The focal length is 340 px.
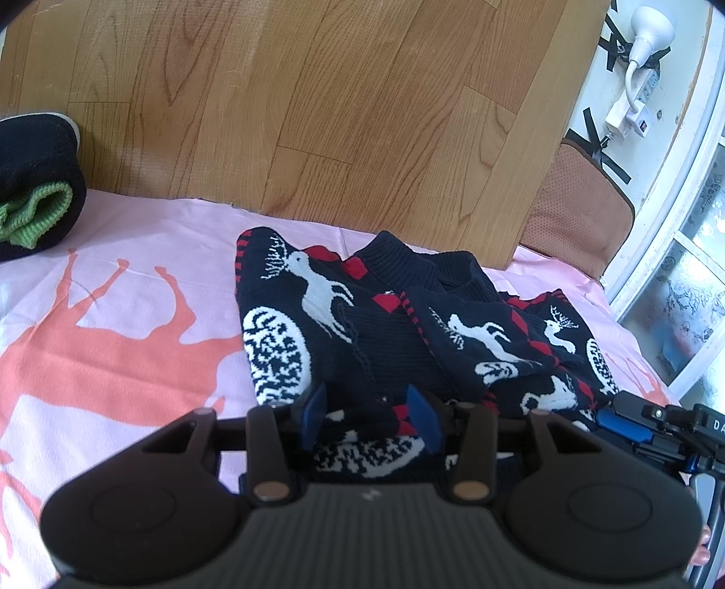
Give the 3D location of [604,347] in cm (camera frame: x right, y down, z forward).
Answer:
(36.5, 5.8, 43.5)

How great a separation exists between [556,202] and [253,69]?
474mm

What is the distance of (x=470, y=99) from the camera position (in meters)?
0.35

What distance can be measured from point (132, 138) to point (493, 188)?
465 millimetres

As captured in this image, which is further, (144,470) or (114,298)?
(114,298)

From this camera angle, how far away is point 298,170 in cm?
36.2

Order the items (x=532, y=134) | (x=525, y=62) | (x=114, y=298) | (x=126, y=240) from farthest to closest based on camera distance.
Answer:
(x=532, y=134)
(x=525, y=62)
(x=126, y=240)
(x=114, y=298)

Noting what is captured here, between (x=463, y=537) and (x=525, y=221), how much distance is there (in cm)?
52.3

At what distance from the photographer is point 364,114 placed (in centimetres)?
34.0

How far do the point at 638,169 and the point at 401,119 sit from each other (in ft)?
1.75

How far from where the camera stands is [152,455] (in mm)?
62

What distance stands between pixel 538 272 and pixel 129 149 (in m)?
0.61

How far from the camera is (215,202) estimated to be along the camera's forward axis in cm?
34.7

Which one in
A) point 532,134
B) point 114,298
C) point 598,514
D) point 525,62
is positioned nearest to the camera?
point 598,514

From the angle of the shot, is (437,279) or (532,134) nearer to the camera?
(437,279)

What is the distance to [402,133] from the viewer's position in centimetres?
36.5

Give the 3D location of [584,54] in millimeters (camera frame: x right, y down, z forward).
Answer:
(322, -381, 321)

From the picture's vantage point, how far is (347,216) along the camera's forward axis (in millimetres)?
413

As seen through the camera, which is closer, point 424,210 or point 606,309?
point 424,210

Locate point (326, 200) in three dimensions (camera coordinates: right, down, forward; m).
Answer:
(-0.050, -0.130, 0.394)

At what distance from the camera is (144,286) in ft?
0.65

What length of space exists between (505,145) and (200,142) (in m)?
0.38

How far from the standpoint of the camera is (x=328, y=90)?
313 mm
